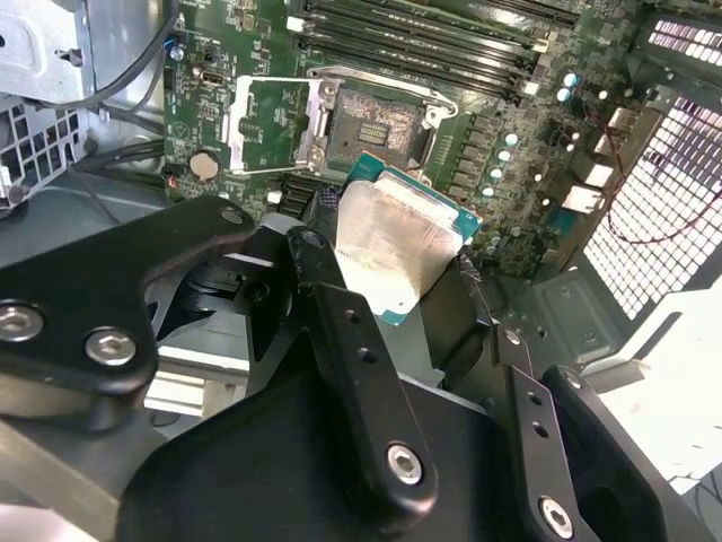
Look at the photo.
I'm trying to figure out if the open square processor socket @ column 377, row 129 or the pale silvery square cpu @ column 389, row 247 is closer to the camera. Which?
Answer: the pale silvery square cpu
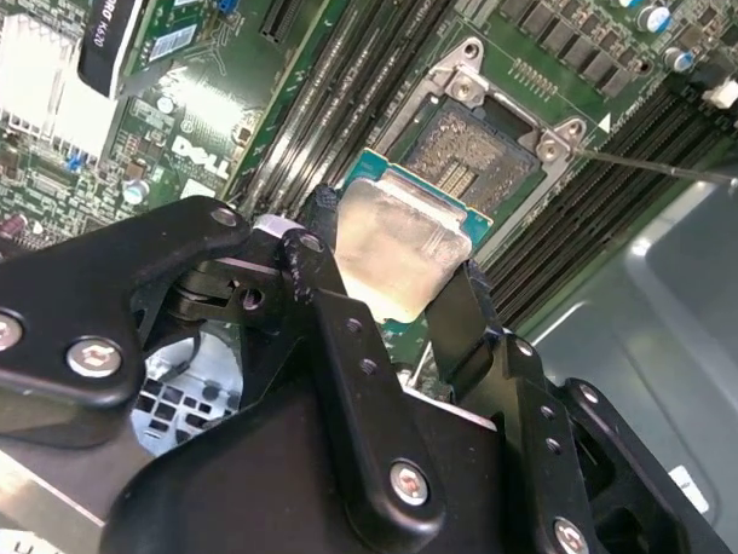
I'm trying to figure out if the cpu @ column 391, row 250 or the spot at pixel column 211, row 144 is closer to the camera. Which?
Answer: the cpu @ column 391, row 250
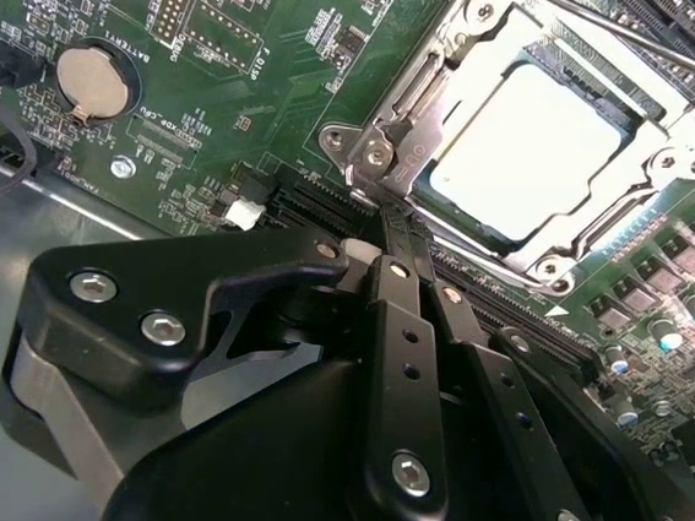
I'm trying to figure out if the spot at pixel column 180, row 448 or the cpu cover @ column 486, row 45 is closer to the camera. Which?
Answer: the spot at pixel column 180, row 448
